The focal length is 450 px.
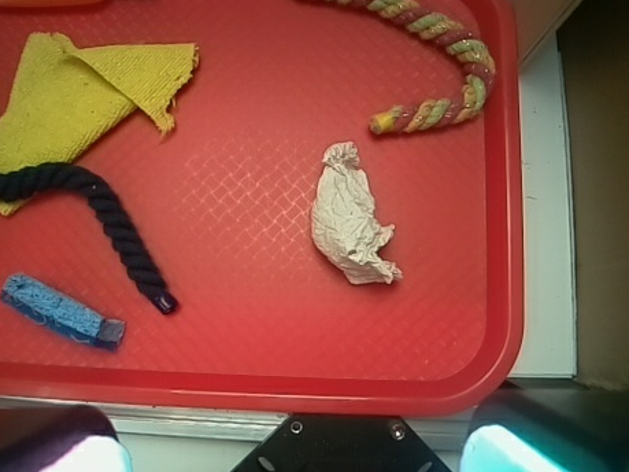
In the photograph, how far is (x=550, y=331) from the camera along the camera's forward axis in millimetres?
279

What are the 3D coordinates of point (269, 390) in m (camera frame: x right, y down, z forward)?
(-0.026, 0.089, 0.255)

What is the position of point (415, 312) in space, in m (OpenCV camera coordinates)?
(0.062, 0.046, 0.276)

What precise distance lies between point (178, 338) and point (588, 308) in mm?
248

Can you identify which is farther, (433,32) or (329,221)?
(433,32)

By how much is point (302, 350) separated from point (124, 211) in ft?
0.451

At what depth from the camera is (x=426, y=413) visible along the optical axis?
256mm

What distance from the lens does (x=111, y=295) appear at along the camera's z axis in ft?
0.884

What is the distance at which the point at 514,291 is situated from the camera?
0.269m

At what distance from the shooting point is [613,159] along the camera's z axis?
25.9 cm

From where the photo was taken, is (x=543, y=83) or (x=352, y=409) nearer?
(x=352, y=409)

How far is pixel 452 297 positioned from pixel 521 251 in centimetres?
4.8

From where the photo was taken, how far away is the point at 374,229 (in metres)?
0.248

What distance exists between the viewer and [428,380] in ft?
0.883

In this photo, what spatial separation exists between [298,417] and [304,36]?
0.785 ft

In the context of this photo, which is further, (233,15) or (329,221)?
(233,15)

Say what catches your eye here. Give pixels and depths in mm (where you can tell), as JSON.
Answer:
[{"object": "striped rope", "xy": [422, 21]}, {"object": "navy rope", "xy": [108, 206]}, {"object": "yellow cloth", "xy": [71, 100], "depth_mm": 280}, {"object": "sponge", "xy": [60, 310], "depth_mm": 243}]

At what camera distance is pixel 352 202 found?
25.3 cm
